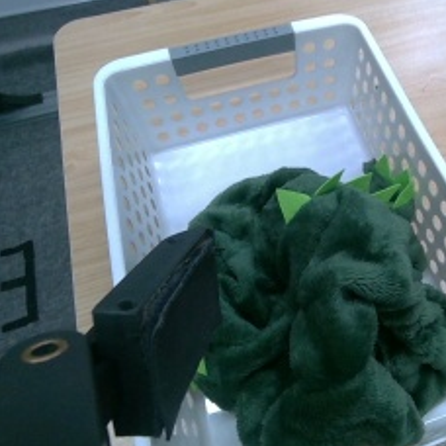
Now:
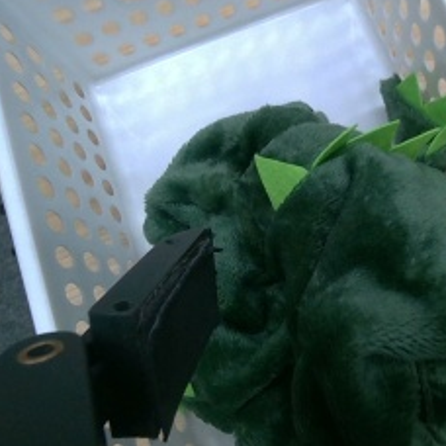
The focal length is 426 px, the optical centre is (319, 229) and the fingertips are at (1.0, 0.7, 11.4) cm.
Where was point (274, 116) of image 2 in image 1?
[289, 172]
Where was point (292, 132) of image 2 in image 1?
[302, 176]
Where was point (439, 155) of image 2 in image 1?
[402, 209]
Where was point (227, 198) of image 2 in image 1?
[249, 227]
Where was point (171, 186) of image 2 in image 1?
[209, 216]
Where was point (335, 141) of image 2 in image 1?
[330, 180]
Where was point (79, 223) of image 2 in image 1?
[132, 246]
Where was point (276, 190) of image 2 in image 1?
[289, 209]
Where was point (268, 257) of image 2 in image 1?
[279, 257]
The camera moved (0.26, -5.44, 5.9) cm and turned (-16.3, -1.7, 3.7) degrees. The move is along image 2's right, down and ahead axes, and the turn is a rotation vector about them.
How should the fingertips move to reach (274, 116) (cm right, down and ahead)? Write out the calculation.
Same point in image 1: (289, 172)
Lens distortion: small
Without the rotation = (289, 172) rotated by (16.3, 1.7, -3.7) degrees = (292, 42)
Parallax in y = 42 - 116 = -74 px
Pixels from centre = 42 - 229 = -187 px
Depth = (focal length · move down - pixels from centre · move ahead) / parallax = (426 · (-5.44) - (-187) · 5.9) / (-74) = (-2317.44 - (-1103.3)) / (-74) = -1214.14 / (-74) = 16.4 cm
Right of the camera = (x - centre x) · depth / focal length = (274 - 319) · 16.4 / 426 = -1.7 cm
Down from the camera = (y - centre y) · depth / focal length = (116 - 229) · 16.4 / 426 = -4.4 cm
From the fingertips = (right, down, depth) - fingertips = (-1.7, -4.4, 16.4) - (1.0, 0.7, 11.4) = (-2.7, -5.1, 5.0) cm
Between the fingers? no
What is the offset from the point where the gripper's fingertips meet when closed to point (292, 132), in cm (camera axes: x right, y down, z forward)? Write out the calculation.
Same point in image 1: (302, 176)
Lens distortion: small
Without the rotation = (302, 176) rotated by (16.3, 1.7, -3.7) degrees = (306, 46)
Parallax in y = 46 - 132 = -86 px
Pixels from centre = 46 - 229 = -183 px
Depth = (focal length · move down - pixels from centre · move ahead) / parallax = (426 · (-5.44) - (-183) · 5.9) / (-86) = (-2317.44 - (-1079.7)) / (-86) = -1237.74 / (-86) = 14.4 cm
Right of the camera = (x - centre x) · depth / focal length = (292 - 319) · 14.4 / 426 = -0.9 cm
Down from the camera = (y - centre y) · depth / focal length = (132 - 229) · 14.4 / 426 = -3.3 cm
From the fingertips = (right, down, depth) - fingertips = (-0.9, -3.3, 14.4) - (1.0, 0.7, 11.4) = (-1.9, -4.0, 3.0) cm
Between the fingers? no
